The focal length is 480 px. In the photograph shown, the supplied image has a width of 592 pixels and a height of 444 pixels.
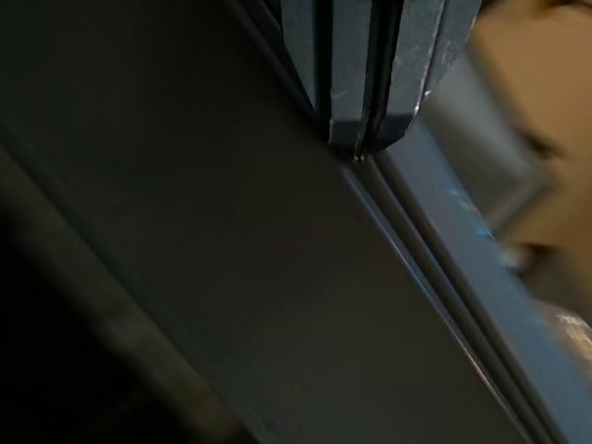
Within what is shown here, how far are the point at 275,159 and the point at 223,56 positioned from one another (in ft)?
0.075

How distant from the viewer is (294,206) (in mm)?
102

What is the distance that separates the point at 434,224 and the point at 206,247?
4.9 centimetres

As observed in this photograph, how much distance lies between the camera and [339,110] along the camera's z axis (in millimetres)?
80

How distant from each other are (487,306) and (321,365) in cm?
4.2

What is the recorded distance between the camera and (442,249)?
0.101m

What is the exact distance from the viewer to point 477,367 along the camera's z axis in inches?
4.57

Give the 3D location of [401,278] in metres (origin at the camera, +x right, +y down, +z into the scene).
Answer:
(0.023, 0.013, 0.106)

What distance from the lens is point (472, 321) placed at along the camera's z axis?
11.5cm

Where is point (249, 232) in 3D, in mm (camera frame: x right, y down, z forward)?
(-10, 2, 104)

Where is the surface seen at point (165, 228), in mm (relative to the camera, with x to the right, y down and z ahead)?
(-28, 1, 105)

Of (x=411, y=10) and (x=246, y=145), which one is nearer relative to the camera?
(x=411, y=10)

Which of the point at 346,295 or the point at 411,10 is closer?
the point at 411,10

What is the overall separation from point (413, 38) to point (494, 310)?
7.6cm

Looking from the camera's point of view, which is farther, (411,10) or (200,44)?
(200,44)

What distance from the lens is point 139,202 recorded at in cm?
10.3

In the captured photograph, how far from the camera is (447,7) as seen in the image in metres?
0.065

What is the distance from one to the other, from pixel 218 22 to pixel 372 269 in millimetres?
61

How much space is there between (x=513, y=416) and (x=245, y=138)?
0.326 ft

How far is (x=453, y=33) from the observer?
7.0 centimetres

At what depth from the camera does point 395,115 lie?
80 millimetres
